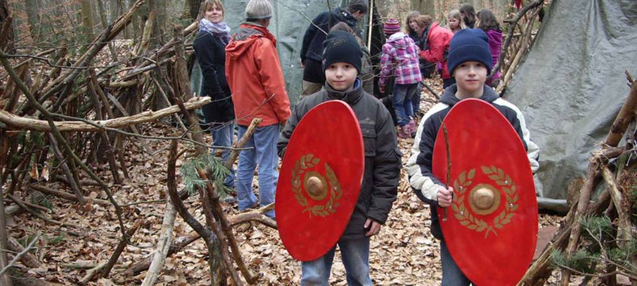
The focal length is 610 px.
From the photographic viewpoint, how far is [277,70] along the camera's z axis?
505 centimetres

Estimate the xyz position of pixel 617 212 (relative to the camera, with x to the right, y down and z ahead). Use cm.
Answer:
(142, 33, 292)

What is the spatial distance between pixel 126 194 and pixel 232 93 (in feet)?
5.65

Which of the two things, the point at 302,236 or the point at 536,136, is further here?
the point at 536,136

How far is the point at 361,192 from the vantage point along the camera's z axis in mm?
3100

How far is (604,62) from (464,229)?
3.49 meters

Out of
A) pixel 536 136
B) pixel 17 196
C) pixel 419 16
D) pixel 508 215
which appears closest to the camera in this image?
pixel 508 215

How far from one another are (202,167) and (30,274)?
1.54 m

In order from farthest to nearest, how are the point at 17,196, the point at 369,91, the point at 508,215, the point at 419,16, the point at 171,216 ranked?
the point at 419,16
the point at 369,91
the point at 17,196
the point at 171,216
the point at 508,215

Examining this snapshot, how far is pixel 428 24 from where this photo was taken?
9.91 meters

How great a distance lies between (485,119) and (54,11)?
10.5 metres

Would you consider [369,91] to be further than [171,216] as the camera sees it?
Yes

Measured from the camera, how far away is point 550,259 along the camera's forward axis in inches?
116

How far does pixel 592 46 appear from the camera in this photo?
18.8 ft

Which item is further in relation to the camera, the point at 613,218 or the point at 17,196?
the point at 17,196

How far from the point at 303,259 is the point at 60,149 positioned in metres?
3.20

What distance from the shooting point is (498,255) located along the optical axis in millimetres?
2869

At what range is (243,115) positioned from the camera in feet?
16.9

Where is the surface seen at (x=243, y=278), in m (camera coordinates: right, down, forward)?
(-0.52, 0.93, 4.21)

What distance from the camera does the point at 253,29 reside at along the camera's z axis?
198 inches

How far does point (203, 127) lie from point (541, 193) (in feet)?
13.6

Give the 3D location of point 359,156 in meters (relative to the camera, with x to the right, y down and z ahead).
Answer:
(0.20, 0.06, 2.94)

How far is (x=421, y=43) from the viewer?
32.8ft
